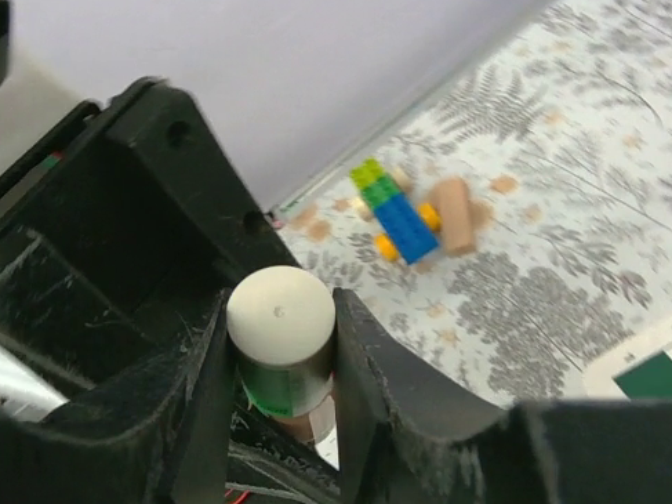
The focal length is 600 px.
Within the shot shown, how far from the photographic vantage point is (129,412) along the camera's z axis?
0.07 metres

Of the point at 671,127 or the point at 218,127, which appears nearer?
the point at 671,127

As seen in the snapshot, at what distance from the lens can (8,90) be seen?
13.1 centimetres

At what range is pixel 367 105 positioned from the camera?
74.4 centimetres

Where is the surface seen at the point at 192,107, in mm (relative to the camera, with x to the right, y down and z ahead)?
(-36, -37, 147)

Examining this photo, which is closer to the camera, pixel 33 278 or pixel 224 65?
pixel 33 278

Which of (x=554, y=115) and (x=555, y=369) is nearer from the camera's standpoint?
(x=555, y=369)

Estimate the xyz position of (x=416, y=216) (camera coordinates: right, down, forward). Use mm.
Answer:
(68, -32, 529)

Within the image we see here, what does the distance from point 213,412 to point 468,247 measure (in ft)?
1.51

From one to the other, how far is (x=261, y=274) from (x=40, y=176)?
0.06 metres

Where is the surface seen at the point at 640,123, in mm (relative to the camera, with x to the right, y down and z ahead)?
(256, -109, 520)

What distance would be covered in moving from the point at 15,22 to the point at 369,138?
0.40 meters

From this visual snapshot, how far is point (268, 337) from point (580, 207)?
445mm

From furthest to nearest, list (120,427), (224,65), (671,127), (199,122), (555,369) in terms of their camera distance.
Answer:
(224,65), (671,127), (555,369), (199,122), (120,427)

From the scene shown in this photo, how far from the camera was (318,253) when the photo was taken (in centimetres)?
62.8

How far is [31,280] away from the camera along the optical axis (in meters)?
0.12

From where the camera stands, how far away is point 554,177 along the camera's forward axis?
0.54m

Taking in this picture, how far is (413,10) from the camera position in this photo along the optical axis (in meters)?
0.69

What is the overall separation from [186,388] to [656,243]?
45.6cm

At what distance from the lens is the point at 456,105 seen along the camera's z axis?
644 millimetres

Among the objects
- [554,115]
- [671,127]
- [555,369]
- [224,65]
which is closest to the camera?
[555,369]

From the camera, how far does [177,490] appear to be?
0.07 m

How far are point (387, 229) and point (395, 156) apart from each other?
14.2cm
